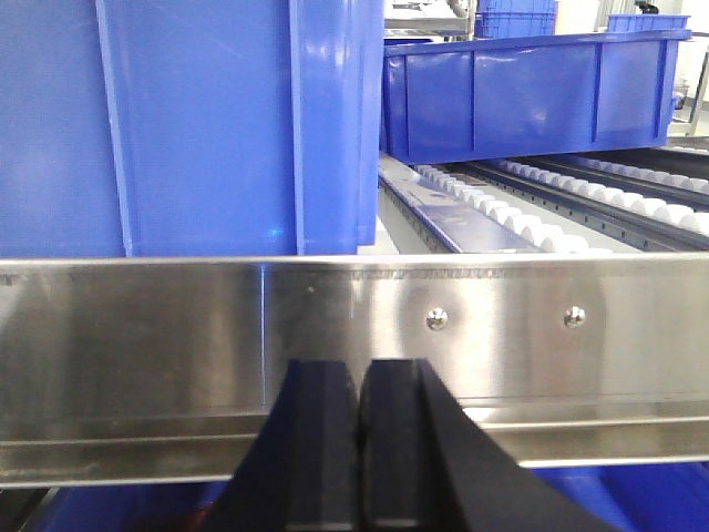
Q1. Quick one: pixel x=420, y=140 or pixel x=369, y=308, which is farther out from the camera?
A1. pixel x=420, y=140

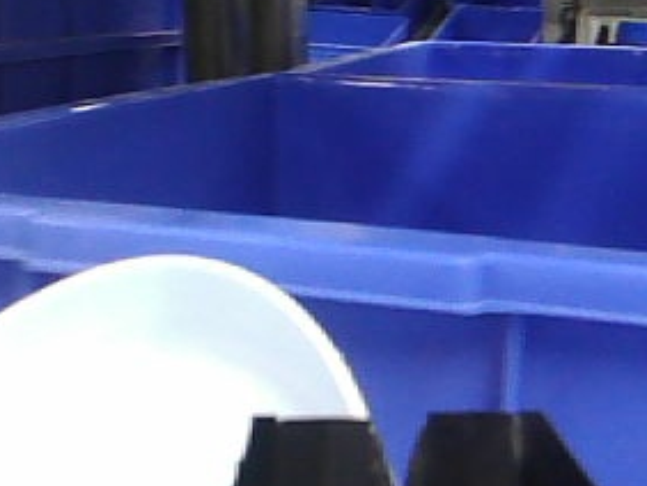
Q2. Quick one: pixel x=489, y=319 or pixel x=44, y=58, which is farther out from the camera?
A2. pixel x=44, y=58

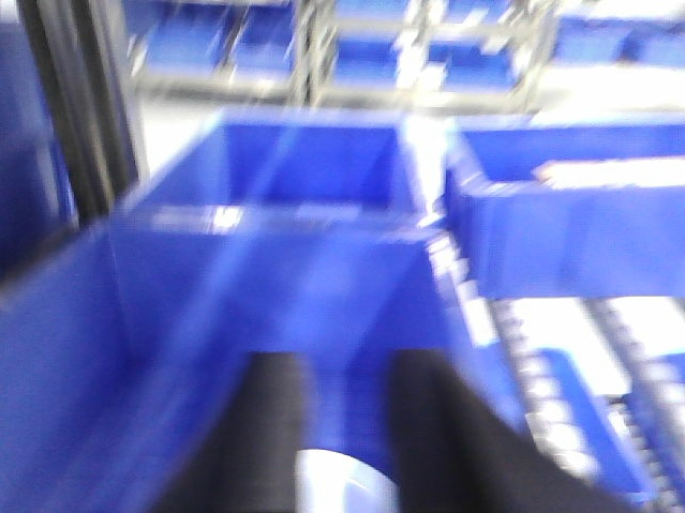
Q3. Quick one: pixel x=565, y=246 or the blue bin seen at x=267, y=277, which is farther out from the camera?
A3. pixel x=565, y=246

